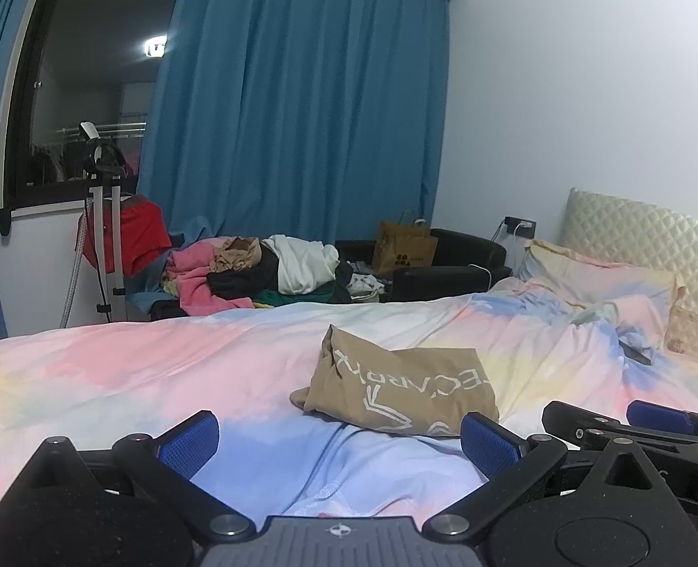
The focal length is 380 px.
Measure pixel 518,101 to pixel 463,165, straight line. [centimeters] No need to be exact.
52 cm.
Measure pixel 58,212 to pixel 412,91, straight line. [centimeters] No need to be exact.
202 cm.
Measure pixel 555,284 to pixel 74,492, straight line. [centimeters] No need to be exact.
142 cm.
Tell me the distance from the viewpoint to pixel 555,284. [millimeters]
1219 mm.
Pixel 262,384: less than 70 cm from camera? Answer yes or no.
Yes.
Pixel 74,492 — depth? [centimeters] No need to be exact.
5 cm.
